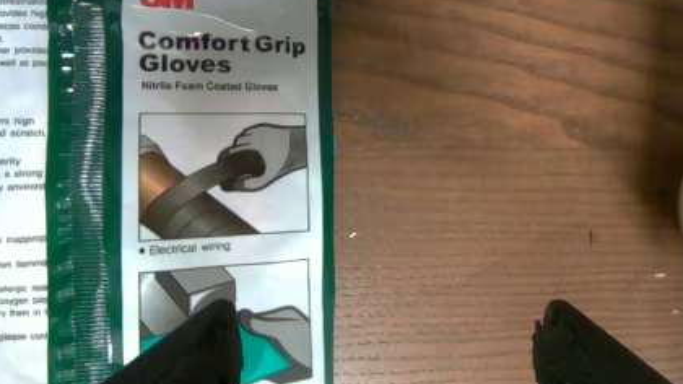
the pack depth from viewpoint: 15.9 cm
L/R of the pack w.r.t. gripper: left
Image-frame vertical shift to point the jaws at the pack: up
